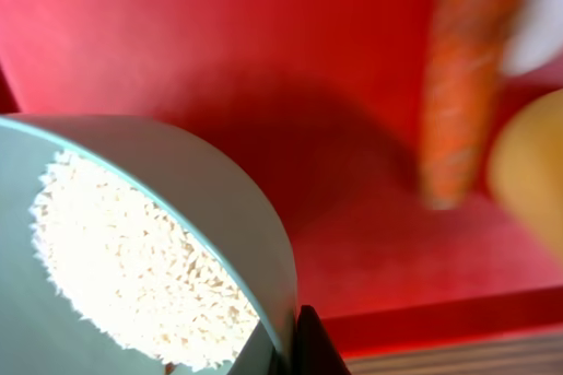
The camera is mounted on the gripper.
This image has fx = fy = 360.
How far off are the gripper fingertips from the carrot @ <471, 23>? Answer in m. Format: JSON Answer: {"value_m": 0.104}
